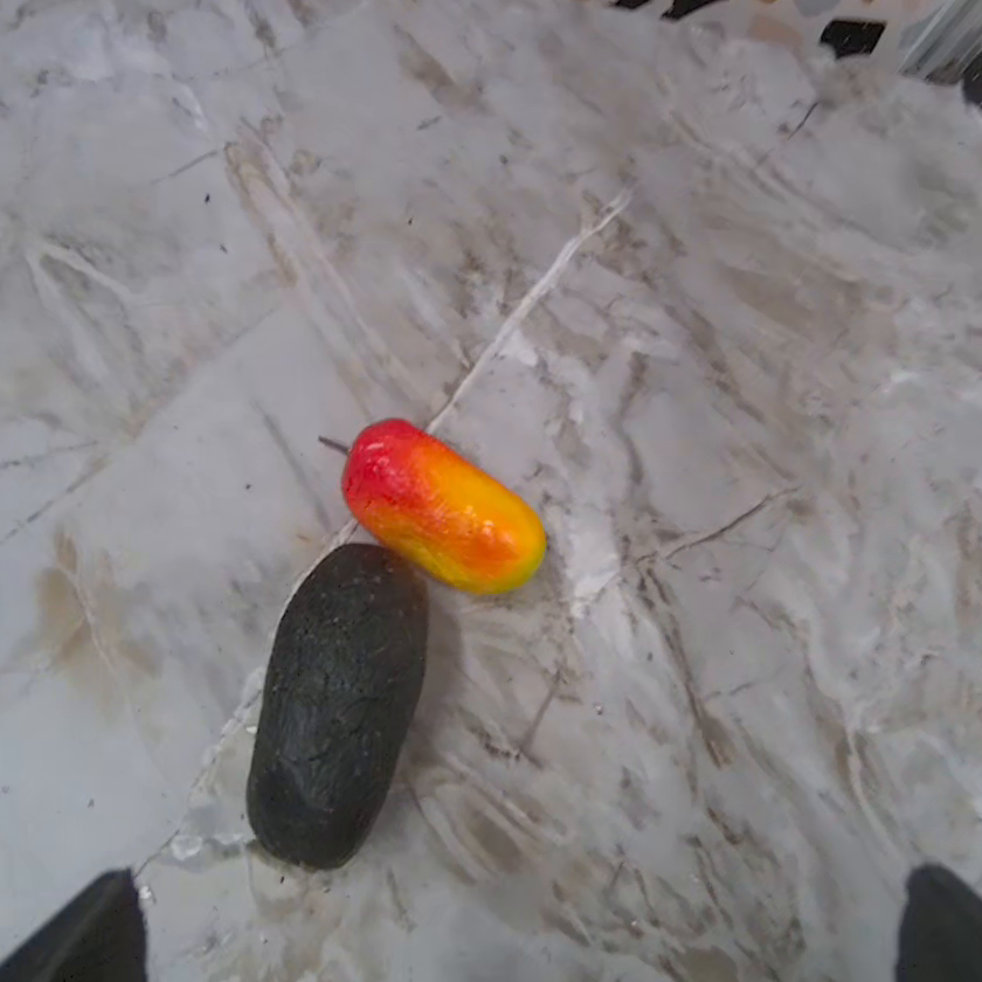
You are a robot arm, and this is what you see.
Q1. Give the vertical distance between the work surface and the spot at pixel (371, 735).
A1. about 4.3 centimeters

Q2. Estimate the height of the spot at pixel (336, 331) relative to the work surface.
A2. about 0.0 centimeters

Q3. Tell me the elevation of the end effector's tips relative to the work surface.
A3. about 18.1 centimeters

